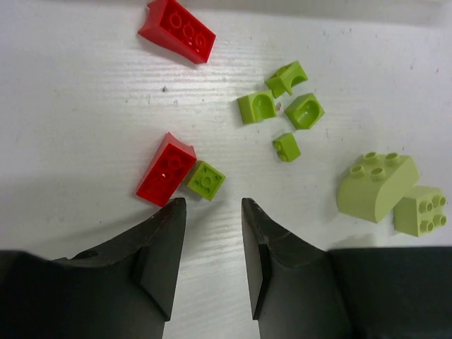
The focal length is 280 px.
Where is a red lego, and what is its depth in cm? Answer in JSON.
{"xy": [171, 27], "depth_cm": 12.7}
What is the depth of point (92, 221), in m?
0.136
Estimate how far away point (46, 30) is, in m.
0.121
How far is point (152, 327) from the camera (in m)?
0.087
